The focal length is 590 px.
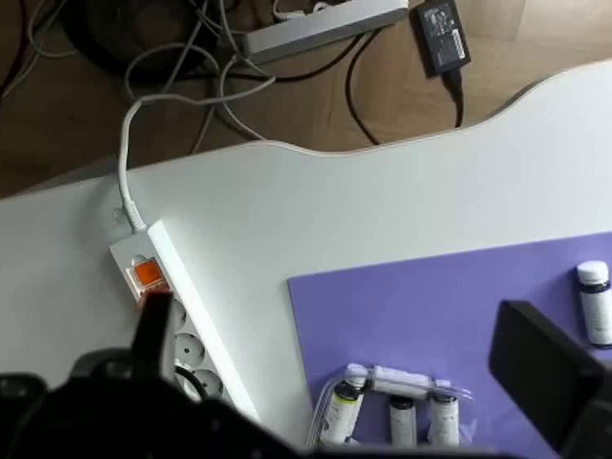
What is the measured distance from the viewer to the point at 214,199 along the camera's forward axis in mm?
573

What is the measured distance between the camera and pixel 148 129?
52.08 inches

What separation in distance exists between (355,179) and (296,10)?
0.781 m

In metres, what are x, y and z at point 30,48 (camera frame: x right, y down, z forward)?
(-0.627, -0.413, 1.299)

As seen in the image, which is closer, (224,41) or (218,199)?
(218,199)

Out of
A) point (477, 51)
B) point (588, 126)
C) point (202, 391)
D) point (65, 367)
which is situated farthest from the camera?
point (477, 51)

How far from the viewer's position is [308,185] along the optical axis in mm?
566

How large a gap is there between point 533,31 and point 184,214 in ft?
3.080

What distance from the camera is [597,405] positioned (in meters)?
0.107

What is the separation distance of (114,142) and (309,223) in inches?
35.62

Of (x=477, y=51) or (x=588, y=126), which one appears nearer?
(x=588, y=126)

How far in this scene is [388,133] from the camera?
1.290 meters

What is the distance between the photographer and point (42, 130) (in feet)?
4.398

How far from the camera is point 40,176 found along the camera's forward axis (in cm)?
136.7

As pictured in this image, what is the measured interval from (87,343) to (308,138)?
0.789 metres

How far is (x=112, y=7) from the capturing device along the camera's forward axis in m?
1.268

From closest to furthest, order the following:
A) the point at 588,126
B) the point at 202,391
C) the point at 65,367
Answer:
the point at 588,126 < the point at 202,391 < the point at 65,367

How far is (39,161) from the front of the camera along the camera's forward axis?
53.49 inches

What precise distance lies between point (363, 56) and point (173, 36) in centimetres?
40.6

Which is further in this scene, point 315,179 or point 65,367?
point 65,367

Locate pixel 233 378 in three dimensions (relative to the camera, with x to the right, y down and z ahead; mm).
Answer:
(-75, 154, 605)

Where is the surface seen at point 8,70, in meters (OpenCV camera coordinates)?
(-0.691, -0.373, 1.318)

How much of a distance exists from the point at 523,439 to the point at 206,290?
34.7cm
